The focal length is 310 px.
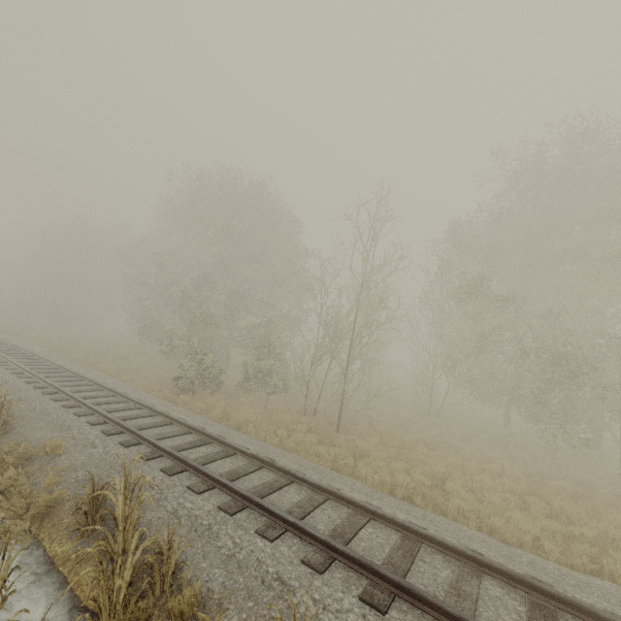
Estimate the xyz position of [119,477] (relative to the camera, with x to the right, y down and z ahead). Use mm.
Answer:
(-4214, 3700, 6863)

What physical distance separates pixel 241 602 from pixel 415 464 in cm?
819

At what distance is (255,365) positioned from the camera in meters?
18.3

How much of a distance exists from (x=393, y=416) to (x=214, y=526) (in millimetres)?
13318

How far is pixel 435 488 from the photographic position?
8.66 meters

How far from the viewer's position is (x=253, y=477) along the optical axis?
739 centimetres

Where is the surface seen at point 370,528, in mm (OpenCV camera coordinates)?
(1163, 4245, 6051)

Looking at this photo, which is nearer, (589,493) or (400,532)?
(400,532)

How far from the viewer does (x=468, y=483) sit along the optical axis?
384 inches

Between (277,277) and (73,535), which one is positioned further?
(277,277)

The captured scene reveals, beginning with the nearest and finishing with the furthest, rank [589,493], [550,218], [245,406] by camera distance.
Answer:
[589,493] < [245,406] < [550,218]

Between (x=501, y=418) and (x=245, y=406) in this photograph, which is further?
(x=501, y=418)

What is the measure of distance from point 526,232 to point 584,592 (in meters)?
15.1

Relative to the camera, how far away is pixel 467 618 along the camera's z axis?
402 centimetres

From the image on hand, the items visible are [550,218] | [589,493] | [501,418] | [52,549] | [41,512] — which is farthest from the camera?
[501,418]

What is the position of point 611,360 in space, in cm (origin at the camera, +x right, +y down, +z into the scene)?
(1205, 200, 1241)

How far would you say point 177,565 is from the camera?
4.42 metres

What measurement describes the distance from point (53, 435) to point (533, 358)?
57.4 feet

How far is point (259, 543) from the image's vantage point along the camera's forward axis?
17.0 feet

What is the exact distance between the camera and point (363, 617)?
4098 mm

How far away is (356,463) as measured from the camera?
1056 cm

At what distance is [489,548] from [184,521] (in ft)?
19.6
